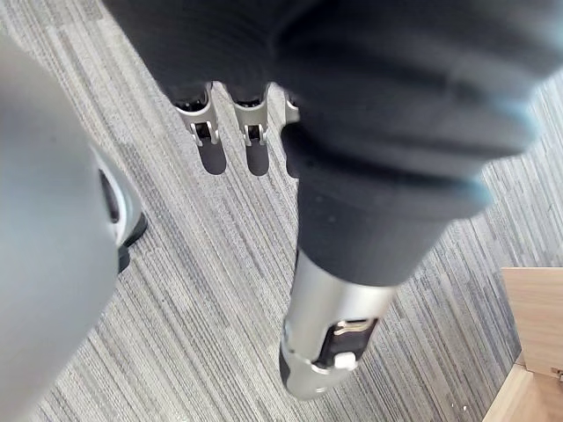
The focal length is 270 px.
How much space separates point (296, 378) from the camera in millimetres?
93

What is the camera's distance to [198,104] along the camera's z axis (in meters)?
0.13

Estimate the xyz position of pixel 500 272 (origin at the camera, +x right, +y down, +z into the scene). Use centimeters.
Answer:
(89.3, 22.7, 112.6)

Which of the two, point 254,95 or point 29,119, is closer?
point 254,95

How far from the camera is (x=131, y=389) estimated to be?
0.47 m

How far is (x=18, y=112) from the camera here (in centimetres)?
15.3

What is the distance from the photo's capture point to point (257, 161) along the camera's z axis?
20.0 centimetres

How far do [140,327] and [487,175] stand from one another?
1.42 meters

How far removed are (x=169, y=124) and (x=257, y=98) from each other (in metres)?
0.52

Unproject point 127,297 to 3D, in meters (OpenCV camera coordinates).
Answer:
(-0.293, 0.142, 0.481)

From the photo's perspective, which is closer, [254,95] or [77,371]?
[254,95]

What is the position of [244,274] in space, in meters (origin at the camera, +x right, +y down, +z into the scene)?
(-0.101, 0.123, 0.589)

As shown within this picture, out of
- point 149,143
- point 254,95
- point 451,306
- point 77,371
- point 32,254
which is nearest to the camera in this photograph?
point 254,95

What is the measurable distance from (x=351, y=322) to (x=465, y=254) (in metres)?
1.17

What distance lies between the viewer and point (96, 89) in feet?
1.66

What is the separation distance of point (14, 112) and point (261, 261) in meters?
0.50

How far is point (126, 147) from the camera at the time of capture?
51.5cm

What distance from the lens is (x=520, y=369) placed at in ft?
3.41

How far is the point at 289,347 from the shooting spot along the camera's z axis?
3.06 inches

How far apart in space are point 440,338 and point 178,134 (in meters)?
0.98

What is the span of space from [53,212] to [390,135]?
204 millimetres

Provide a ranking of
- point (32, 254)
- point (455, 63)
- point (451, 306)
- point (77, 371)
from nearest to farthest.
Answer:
point (455, 63)
point (32, 254)
point (77, 371)
point (451, 306)

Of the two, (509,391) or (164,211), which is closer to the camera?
(164,211)
